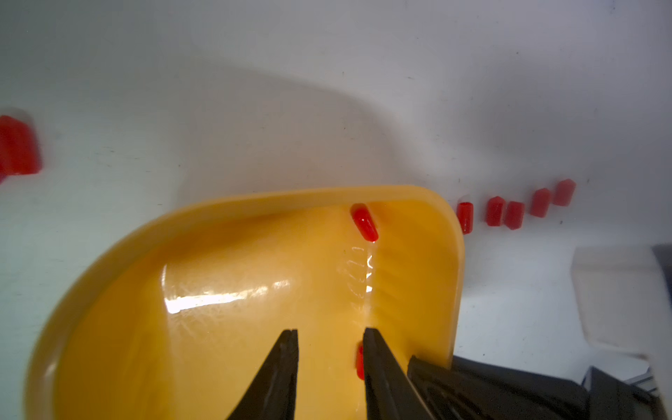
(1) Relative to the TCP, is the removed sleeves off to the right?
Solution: yes
